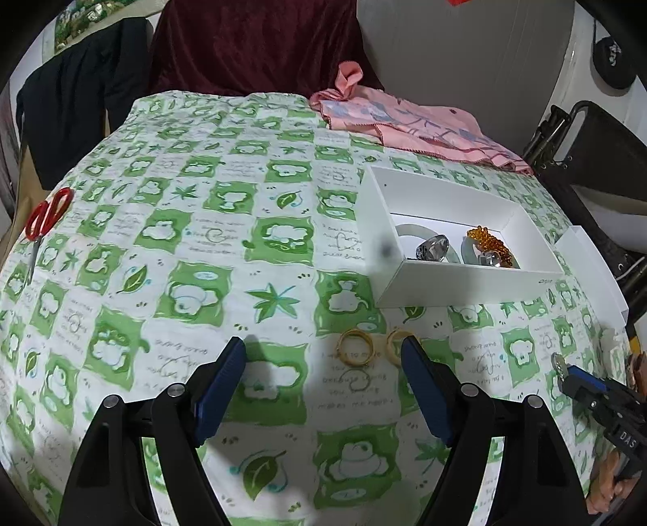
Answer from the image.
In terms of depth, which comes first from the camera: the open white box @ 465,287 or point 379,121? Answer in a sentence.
Depth-wise, of the open white box @ 465,287 and point 379,121, the nearer is the open white box @ 465,287.
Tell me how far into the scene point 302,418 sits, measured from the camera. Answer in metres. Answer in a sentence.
From the viewpoint of this photo, point 302,418 is 0.106 m away.
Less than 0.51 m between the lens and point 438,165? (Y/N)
Y.
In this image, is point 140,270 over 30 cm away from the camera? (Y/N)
N.
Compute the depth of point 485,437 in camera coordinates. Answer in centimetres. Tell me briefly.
The z-distance from the camera to point 485,437 is 4.9 cm.
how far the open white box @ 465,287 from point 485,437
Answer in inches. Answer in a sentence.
In the real scene, the open white box @ 465,287 and point 485,437 are separated by 4.5 in, point to point.
